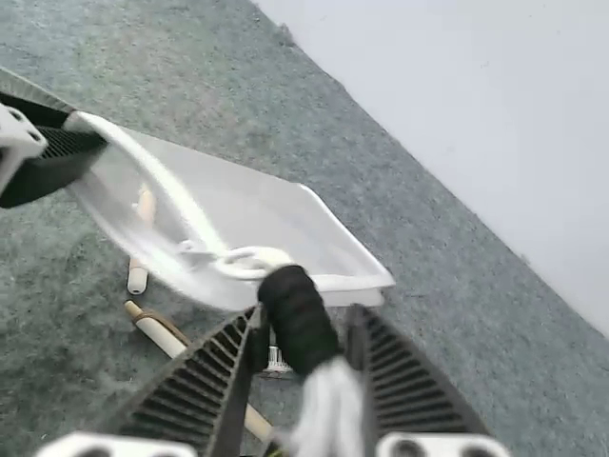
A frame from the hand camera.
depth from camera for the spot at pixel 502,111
44.6 centimeters
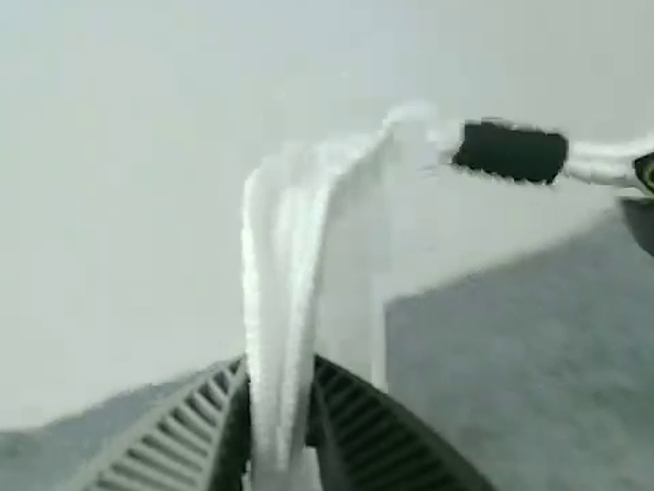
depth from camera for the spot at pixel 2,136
43.2 centimeters
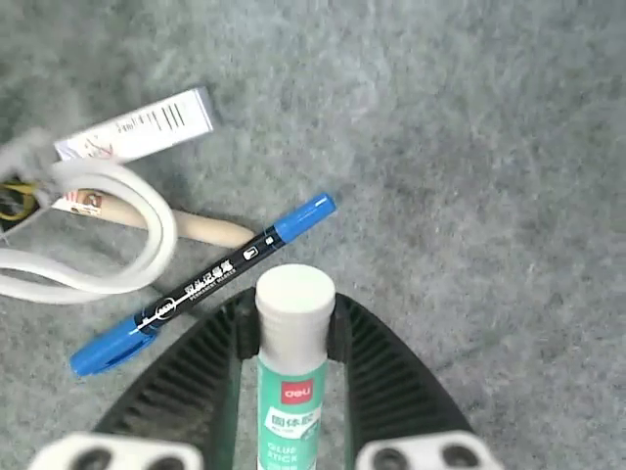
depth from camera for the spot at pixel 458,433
8.0 centimeters
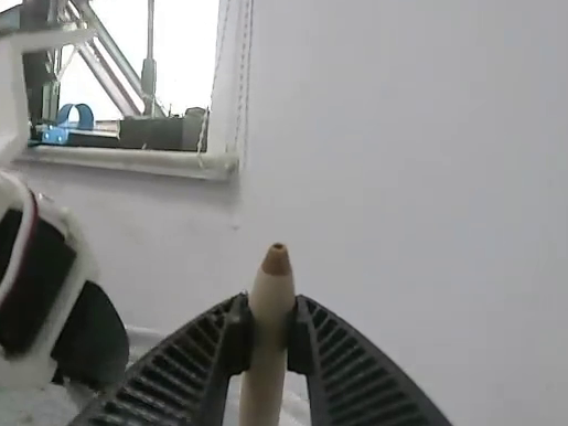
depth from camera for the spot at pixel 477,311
43.2 centimeters
